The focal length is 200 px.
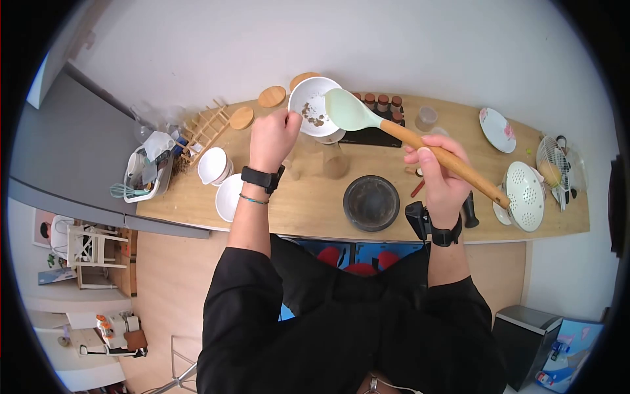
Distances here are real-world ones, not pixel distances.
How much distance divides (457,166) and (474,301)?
0.268 metres

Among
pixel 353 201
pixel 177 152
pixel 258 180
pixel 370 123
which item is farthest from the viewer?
pixel 177 152

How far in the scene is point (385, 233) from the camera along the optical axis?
54.1 cm

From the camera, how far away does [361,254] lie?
1.107 metres

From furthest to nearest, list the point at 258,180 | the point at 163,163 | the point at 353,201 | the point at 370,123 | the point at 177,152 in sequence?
the point at 177,152 > the point at 163,163 > the point at 353,201 > the point at 258,180 > the point at 370,123

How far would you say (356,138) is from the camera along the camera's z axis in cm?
59.0

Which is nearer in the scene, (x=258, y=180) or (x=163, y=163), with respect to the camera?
(x=258, y=180)

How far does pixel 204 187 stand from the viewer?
68.5 centimetres

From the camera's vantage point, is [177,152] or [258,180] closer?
[258,180]

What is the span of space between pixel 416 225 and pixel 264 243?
0.849 ft

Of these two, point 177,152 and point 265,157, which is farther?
point 177,152

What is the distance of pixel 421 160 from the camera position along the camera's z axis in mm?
191

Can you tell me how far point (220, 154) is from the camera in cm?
56.2

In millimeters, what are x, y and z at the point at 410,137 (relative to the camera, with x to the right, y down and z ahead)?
(110, -82, 209)

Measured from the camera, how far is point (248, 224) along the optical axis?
0.314m

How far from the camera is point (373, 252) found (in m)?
1.075

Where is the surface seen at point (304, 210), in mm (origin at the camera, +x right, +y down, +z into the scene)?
(-37, 13, 590)

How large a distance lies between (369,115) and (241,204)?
243mm

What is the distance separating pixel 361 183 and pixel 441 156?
307 mm

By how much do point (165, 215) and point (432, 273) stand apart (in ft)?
3.101

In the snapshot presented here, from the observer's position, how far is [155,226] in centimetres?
126.1

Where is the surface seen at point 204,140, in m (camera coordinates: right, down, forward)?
(-0.488, -0.285, 0.740)

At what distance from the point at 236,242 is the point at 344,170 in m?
0.372
